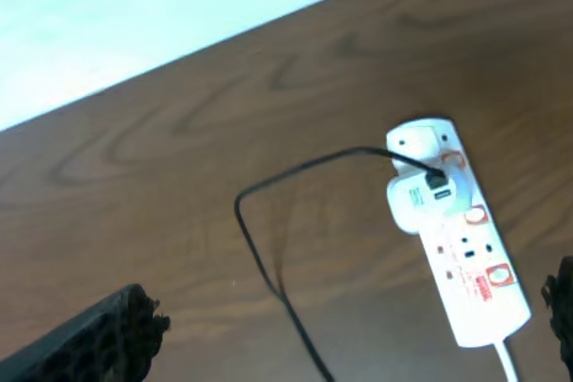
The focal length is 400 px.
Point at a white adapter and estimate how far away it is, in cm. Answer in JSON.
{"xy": [438, 207], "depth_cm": 33.1}
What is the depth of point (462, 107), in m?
0.41
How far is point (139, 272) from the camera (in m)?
0.45
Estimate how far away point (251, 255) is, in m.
0.42
